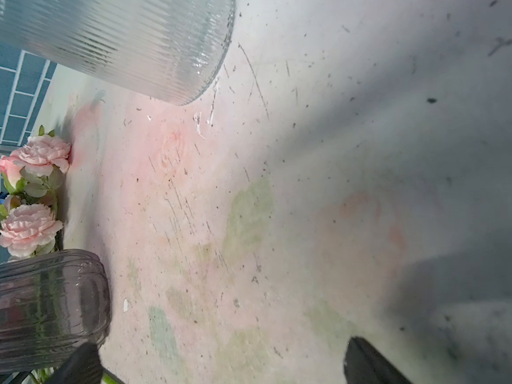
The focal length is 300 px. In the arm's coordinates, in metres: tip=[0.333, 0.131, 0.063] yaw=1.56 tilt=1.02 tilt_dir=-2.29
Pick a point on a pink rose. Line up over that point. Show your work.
Pink rose: at (30, 226)
Going straight down, the gripper lands at: (312, 318)
Error right in the image ≈ -0.380 m
Error up in the image ≈ 0.028 m
Image right, in the arm's axes = (cos(yaw), sin(yaw)) = (cos(1.56), sin(1.56)) = (0.011, 1.000)
Image up, in the arm's axes = (-sin(yaw), cos(yaw)) = (-1.000, 0.011)
Move = error right * image right + error up * image up = -0.380 * (0.011, 1.000) + 0.028 * (-1.000, 0.011) = (-0.032, -0.380) m
New position = tip + move = (0.333, 0.131) + (-0.032, -0.380) = (0.301, -0.249) m
Length of the move = sqrt((-0.032)^2 + (-0.380)^2) = 0.381 m
Lined up already (within 0.02 m)? 0.381 >= 0.02, so no
